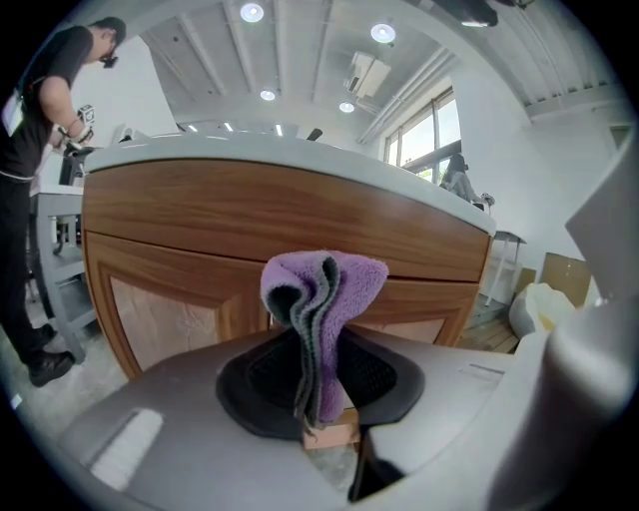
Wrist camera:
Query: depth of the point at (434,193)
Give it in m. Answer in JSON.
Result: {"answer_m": 0.13}
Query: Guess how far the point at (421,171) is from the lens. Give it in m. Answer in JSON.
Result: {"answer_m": 3.41}
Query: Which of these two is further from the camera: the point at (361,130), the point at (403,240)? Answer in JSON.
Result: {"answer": "point at (361,130)"}
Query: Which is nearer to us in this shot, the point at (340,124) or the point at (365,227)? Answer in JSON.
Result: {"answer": "point at (365,227)"}
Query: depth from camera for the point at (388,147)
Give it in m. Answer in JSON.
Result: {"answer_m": 5.03}
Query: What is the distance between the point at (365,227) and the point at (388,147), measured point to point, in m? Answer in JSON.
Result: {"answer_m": 7.05}
